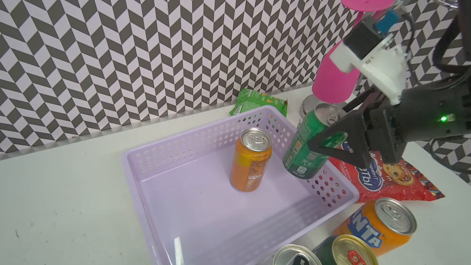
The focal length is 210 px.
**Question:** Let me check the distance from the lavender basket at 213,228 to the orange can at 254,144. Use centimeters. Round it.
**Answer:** Just about 16 cm.

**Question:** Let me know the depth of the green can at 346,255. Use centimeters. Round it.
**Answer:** The depth is 26 cm.

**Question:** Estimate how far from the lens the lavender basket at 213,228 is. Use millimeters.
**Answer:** 380 mm.

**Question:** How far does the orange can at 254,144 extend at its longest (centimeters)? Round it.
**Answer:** It measures roughly 12 cm.

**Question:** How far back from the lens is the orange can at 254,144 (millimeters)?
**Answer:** Roughly 356 mm from the viewpoint.

